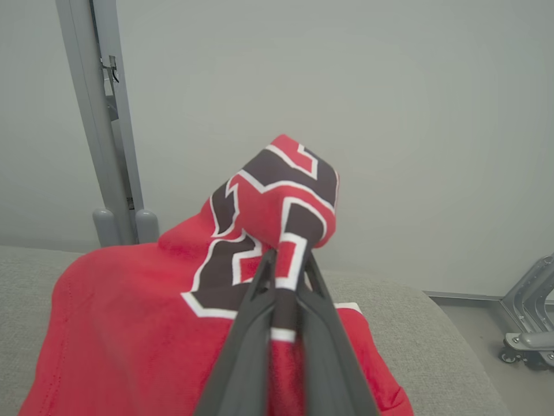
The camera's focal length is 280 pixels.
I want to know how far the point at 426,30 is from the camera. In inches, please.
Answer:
14.5
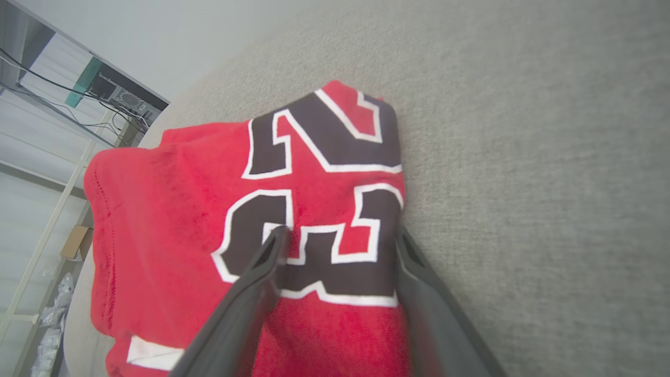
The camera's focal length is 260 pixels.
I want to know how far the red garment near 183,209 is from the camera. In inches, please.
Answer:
5.3
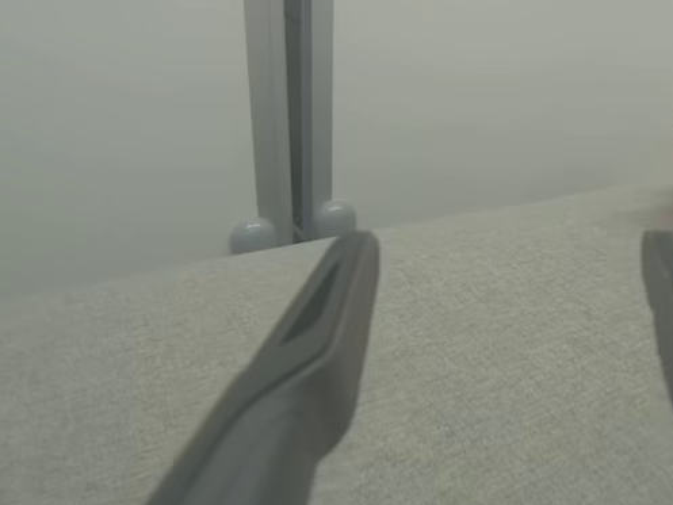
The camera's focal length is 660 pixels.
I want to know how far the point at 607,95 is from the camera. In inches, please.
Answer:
26.7
